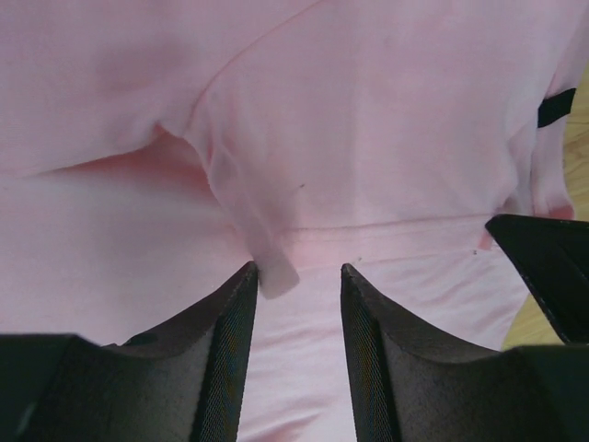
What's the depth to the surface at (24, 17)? Roughly 10.5 cm.
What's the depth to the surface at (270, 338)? Roughly 20.1 cm.
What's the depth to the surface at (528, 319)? Roughly 30.7 cm.
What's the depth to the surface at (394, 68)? Roughly 15.5 cm.
